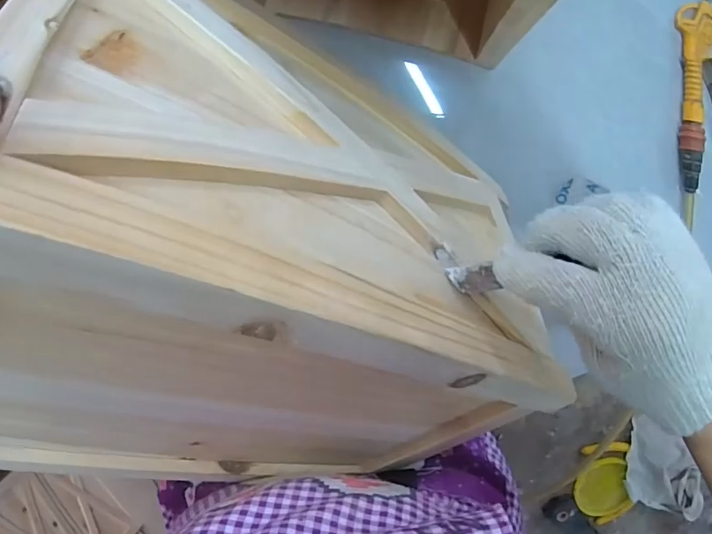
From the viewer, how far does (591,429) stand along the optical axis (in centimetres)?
53.8

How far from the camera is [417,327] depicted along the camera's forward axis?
0.759ft

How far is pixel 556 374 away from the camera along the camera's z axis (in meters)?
0.33

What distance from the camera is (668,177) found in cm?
45.5

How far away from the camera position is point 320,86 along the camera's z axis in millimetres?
323

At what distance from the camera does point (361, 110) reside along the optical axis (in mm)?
346

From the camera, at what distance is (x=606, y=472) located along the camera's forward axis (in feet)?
1.82

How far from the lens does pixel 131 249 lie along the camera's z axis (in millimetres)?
144

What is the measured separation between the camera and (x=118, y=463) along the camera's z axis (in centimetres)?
30.1

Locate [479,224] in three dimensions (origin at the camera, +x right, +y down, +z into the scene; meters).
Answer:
(0.086, -0.031, 0.375)
